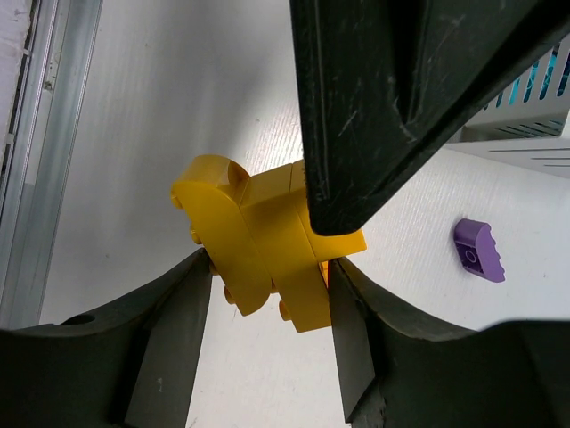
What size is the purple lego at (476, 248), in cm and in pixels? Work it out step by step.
Physical span ≈ 6.0 cm
Edge pixels: (467, 219), (487, 279)
Span in pixels = √((487 - 467)² + (279 - 219)²) = 63 px
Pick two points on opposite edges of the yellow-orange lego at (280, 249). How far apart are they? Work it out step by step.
Physical span ≈ 7.9 cm
Edge pixels: (201, 156), (328, 306)
Span in pixels = √((328 - 201)² + (306 - 156)²) = 197 px
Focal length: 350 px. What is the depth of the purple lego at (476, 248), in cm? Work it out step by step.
Distance from the camera = focal length × physical span / span in pixels = 350 × 6.0 / 63 = 33.3 cm
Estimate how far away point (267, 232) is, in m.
0.126
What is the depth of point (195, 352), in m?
0.121
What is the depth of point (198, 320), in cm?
12.4
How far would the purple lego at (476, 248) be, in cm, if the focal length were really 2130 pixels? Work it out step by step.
Distance from the camera = focal length × physical span / span in pixels = 2130 × 6.0 / 63 = 202.9 cm
